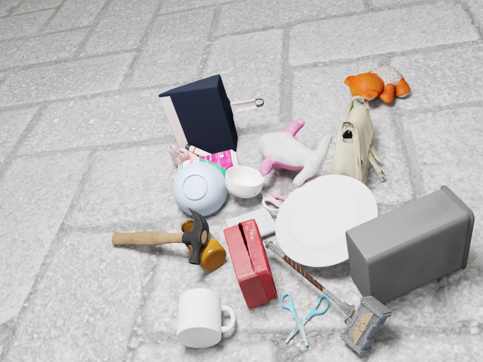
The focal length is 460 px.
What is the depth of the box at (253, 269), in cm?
102.6
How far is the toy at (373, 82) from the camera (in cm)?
142.2
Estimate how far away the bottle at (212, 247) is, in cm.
114.2
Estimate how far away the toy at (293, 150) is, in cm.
123.8
